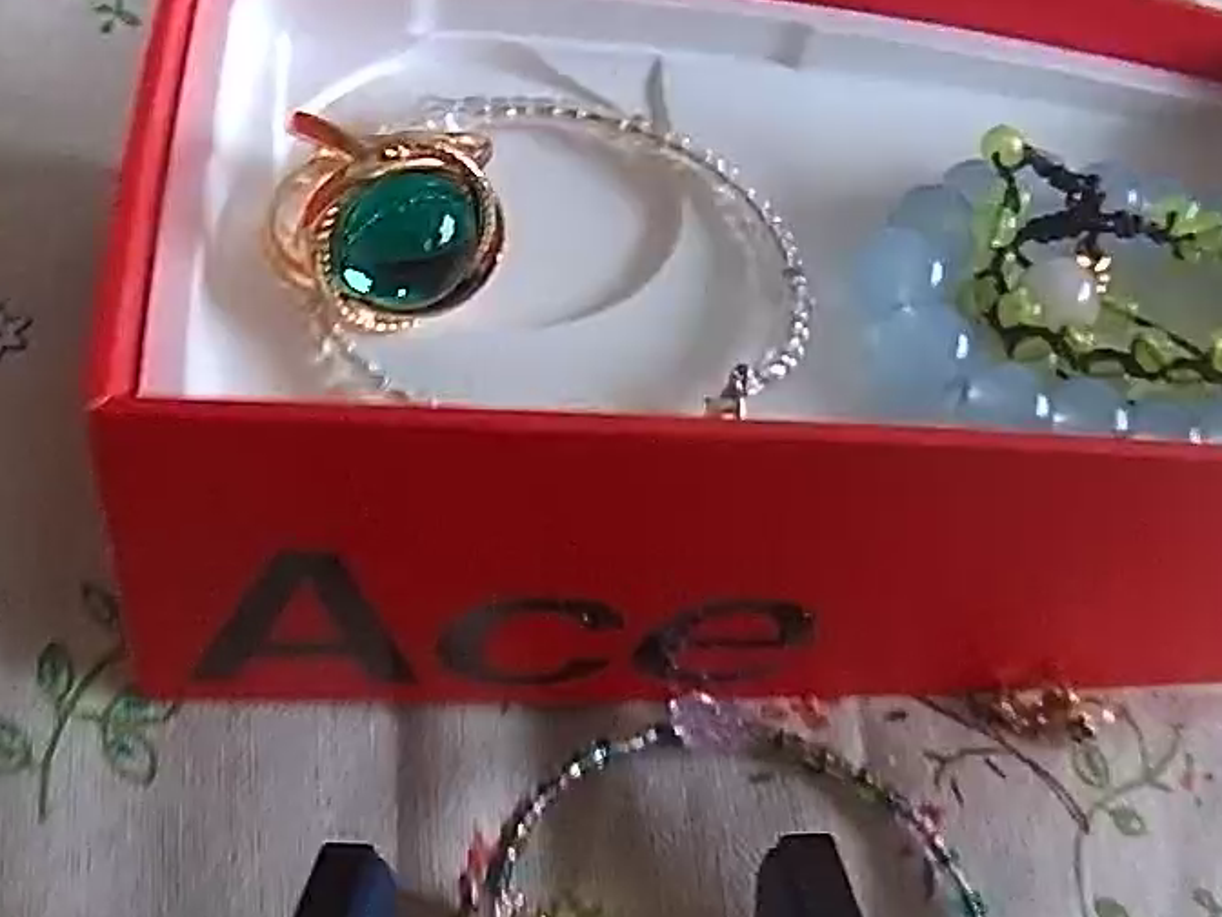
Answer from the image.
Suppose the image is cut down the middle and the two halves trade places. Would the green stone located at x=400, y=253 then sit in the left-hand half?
no
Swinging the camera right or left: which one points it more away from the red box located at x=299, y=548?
right
